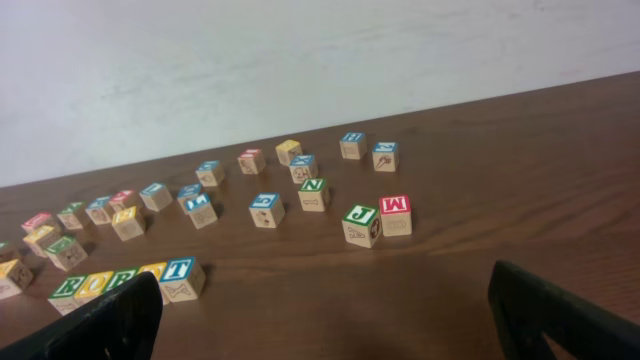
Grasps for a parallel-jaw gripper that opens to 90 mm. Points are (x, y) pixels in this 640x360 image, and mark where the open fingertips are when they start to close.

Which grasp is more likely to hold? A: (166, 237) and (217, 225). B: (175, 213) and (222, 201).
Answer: B

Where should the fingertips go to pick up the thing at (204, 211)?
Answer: [[178, 218], [216, 200]]

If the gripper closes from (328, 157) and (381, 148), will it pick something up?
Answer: Yes

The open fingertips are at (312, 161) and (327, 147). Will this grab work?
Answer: No

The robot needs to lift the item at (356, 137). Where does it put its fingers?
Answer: [[334, 155], [374, 150]]

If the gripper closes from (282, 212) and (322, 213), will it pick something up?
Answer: No

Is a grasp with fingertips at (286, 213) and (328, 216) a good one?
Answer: No

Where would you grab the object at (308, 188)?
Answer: [[297, 200], [336, 200]]

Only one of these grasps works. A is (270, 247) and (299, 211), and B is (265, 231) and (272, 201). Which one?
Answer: B

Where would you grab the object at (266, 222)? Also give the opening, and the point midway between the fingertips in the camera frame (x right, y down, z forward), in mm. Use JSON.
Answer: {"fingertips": [[258, 233], [285, 200]], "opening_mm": 64, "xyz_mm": [-54, 46, 403]}

